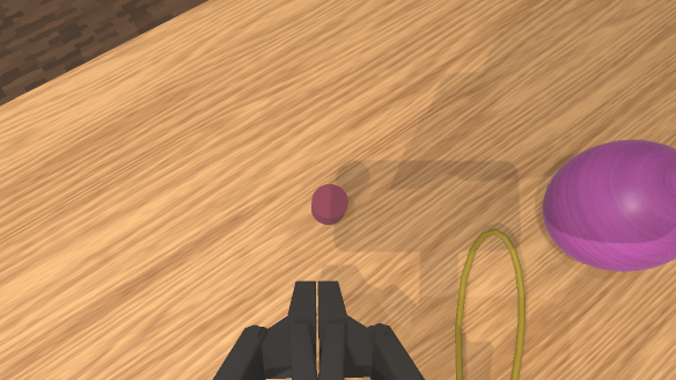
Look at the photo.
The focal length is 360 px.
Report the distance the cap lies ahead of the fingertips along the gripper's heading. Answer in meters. Approx. 0.064 m.
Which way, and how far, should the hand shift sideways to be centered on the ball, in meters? 0.135 m right.
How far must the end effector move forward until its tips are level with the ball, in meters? Approx. 0.026 m.
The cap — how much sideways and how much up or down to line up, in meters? 0.007 m right, 0.013 m up.
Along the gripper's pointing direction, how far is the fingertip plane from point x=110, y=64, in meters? Approx. 0.134 m.
